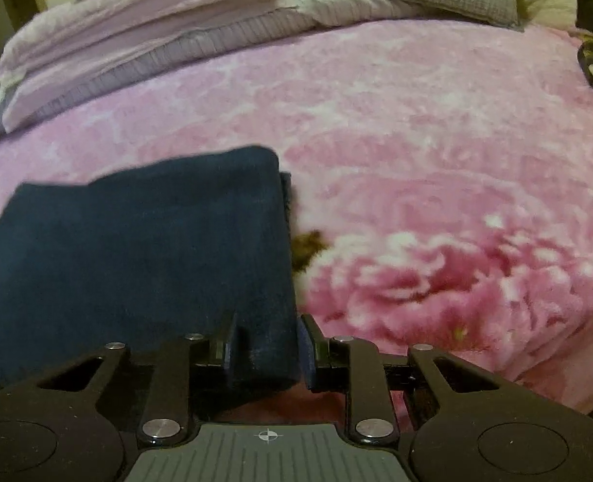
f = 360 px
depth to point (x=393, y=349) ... 0.175 metres.
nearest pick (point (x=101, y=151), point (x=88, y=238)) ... Point (x=88, y=238).
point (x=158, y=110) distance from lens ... 0.565 metres.
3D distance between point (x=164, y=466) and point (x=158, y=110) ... 0.619 metres.
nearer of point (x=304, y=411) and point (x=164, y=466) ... Point (x=164, y=466).
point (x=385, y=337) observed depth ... 0.181 metres.
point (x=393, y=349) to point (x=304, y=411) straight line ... 0.054 metres.
